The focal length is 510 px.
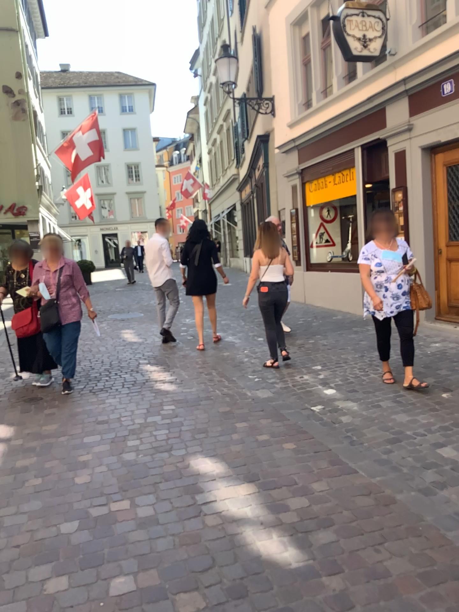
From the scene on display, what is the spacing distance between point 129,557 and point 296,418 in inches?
76.0

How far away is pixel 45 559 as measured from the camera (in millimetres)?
2248

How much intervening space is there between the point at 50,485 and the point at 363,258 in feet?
9.92

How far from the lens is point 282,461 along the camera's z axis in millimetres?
3123

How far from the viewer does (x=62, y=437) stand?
12.0 feet

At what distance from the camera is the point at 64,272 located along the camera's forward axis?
16.1 feet

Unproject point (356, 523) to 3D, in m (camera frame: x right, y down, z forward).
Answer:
(0.60, 1.04, 2.41)

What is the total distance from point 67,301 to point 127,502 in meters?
2.63

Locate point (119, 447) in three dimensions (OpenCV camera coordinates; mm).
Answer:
(-752, 969, 3436)

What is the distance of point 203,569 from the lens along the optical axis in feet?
6.93

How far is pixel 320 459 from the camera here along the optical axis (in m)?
3.14

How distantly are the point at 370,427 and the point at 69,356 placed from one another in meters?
2.88

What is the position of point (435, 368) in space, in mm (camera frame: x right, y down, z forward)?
(1869, 584, 4625)

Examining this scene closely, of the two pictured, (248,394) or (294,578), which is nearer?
(294,578)

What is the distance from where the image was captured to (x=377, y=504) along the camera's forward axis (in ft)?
8.46

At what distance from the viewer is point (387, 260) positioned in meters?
4.34

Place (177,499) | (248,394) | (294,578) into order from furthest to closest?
(248,394)
(177,499)
(294,578)

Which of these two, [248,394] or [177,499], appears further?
[248,394]

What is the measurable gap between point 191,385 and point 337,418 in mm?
1569

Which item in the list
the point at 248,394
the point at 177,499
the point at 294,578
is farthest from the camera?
the point at 248,394

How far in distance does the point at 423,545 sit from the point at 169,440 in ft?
5.97

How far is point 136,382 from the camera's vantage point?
4.99 m
